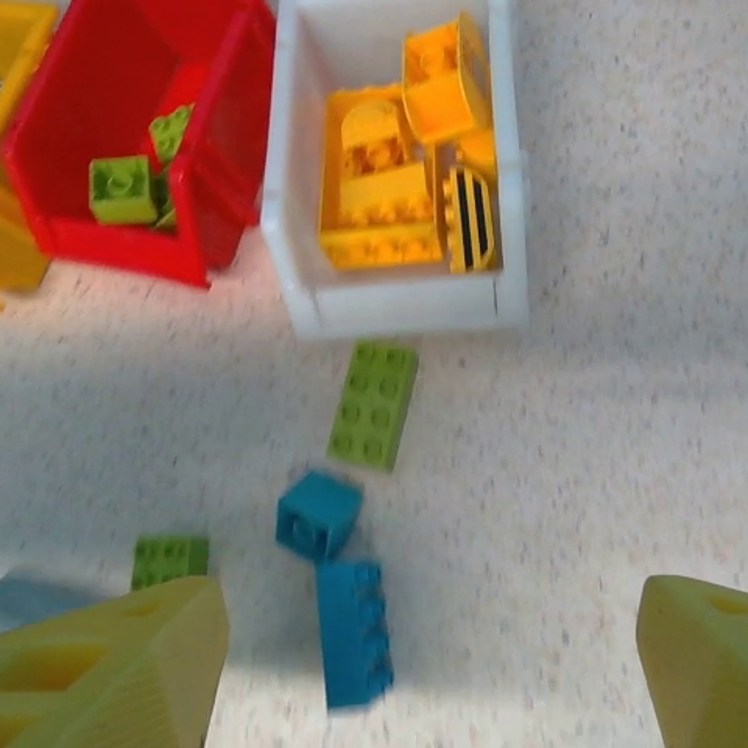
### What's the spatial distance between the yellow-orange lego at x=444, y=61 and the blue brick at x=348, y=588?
Just about 256mm.

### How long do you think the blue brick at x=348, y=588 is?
Somewhere around 60mm.

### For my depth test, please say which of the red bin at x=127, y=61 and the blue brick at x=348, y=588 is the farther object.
That's the red bin.

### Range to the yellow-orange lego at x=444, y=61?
298mm or so.

